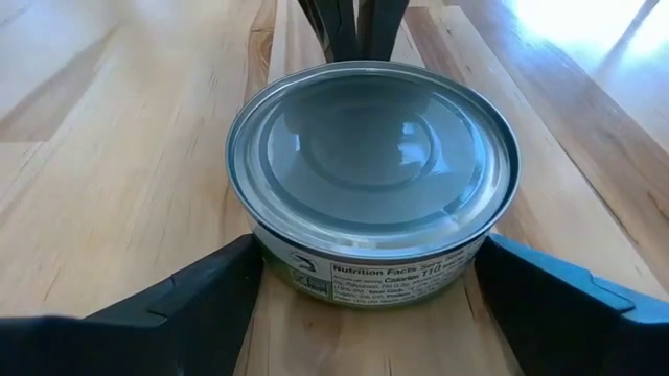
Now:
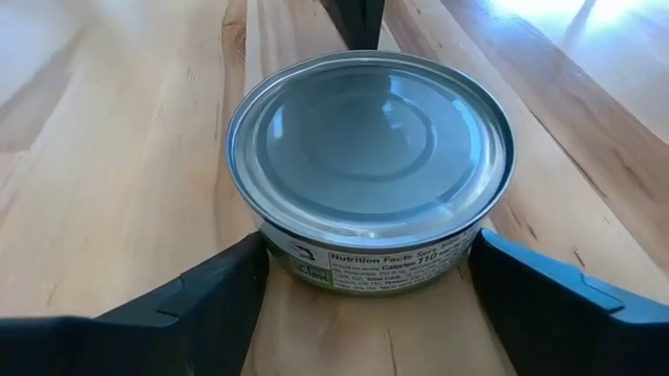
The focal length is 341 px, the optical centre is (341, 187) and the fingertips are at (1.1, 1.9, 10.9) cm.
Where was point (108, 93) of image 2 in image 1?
[131, 90]
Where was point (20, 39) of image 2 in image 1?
[51, 36]
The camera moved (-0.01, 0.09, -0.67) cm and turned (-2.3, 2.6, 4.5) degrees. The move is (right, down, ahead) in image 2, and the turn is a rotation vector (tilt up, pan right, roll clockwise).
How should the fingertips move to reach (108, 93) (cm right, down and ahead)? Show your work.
In image 1: (131, 90)
Lens distortion: small, but there's too little parallax to triangulate reliably
Depth by eye: about 16.9 cm
Right of the camera: about -11.7 cm
Down from the camera: about -4.8 cm
From the fingertips = (right, down, depth) - fingertips = (-11.7, -4.8, 16.9) - (1.1, 1.9, 10.9) = (-12.8, -6.7, 6.0) cm
Between the fingers? no
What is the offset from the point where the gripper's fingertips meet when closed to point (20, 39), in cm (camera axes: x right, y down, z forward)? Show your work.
In image 1: (51, 36)
Lens distortion: small, but there's too little parallax to triangulate reliably
Depth by eye: about 20.7 cm
Right of the camera: about -19.8 cm
Down from the camera: about -9.1 cm
From the fingertips = (right, down, depth) - fingertips = (-19.8, -9.1, 20.7) - (1.1, 1.9, 10.9) = (-20.9, -11.0, 9.8) cm
Between the fingers? no
